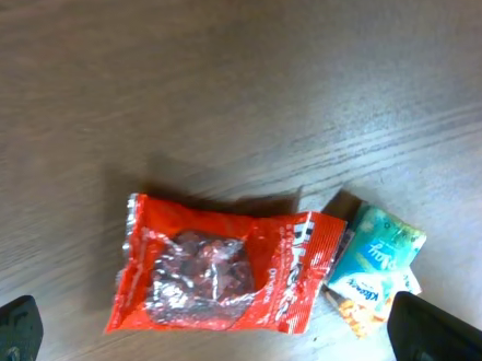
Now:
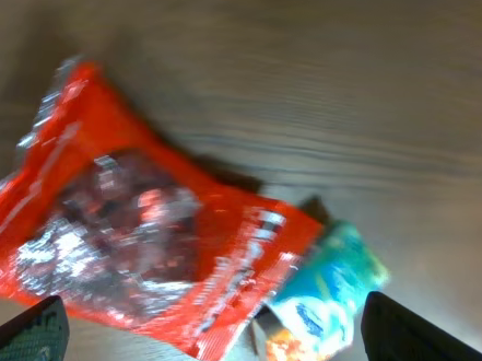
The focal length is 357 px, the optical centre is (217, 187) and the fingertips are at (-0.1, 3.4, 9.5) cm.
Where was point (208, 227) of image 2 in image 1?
[255, 252]
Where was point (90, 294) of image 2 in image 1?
[193, 316]
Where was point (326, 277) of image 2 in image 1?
[366, 255]
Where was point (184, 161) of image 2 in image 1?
[221, 218]
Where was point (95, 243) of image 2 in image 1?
[184, 287]
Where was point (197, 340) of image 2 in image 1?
[282, 321]
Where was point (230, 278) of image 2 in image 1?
[287, 277]
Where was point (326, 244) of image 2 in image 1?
[359, 229]
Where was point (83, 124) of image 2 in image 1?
[151, 226]
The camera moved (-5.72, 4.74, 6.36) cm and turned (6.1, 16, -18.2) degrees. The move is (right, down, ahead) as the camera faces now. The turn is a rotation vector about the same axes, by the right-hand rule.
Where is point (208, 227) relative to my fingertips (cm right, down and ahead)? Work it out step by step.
In image 1: (255, 252)
Lens distortion: small
Without the rotation = (255, 252) rotated by (-6.1, -16, 18.2) degrees = (126, 286)
Shift in x = 126 - 208 = -82 px
Pixels from centre = 126 - 217 = -91 px
Depth = (focal length * move right - pixels from centre * move ahead) / shift = (357 * (-5.72) - (-91) * 6.36) / (-82) = (-2042.04 - (-578.76)) / (-82) = -1463.28 / (-82) = 17.8 cm
Right of the camera = (x - centre x) * depth / focal length = (208 - 217) * 17.8 / 357 = -0.4 cm
Down from the camera = (y - centre y) * depth / focal length = (227 - 187) * 17.8 / 357 = 2.0 cm
Offset = (right, down, depth) - fingertips = (-0.4, 2.0, 17.8) - (-0.1, 3.4, 9.5) = (-0.3, -1.4, 8.3) cm
Between the fingers? no
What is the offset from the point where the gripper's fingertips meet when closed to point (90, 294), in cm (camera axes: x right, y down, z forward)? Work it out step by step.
In image 1: (193, 316)
Lens distortion: small
Without the rotation = (193, 316) rotated by (-6.1, -16, 18.2) degrees = (34, 340)
Shift in x = 34 - 90 = -56 px
Pixels from centre = 34 - 217 = -183 px
Depth = (focal length * move right - pixels from centre * move ahead) / shift = (357 * (-5.72) - (-183) * 6.36) / (-56) = (-2042.04 - (-1163.88)) / (-56) = -878.16 / (-56) = 15.7 cm
Right of the camera = (x - centre x) * depth / focal length = (90 - 217) * 15.7 / 357 = -5.6 cm
Down from the camera = (y - centre y) * depth / focal length = (294 - 187) * 15.7 / 357 = 4.7 cm
Offset = (right, down, depth) - fingertips = (-5.6, 4.7, 15.7) - (-0.1, 3.4, 9.5) = (-5.5, 1.3, 6.2) cm
Between the fingers? no
